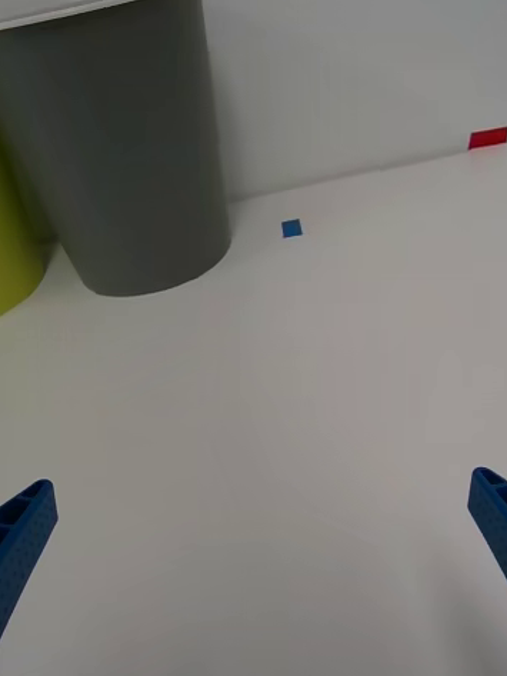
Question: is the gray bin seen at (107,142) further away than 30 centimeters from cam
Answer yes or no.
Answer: Yes

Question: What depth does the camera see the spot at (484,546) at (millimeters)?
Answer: Around 253 millimeters

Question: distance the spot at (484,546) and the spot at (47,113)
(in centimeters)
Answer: Around 39.2 centimeters

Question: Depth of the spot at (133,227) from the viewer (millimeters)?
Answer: Around 469 millimeters

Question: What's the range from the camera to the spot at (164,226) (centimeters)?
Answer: Around 47.8 centimeters

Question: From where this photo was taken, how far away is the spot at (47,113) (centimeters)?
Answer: Around 40.4 centimeters

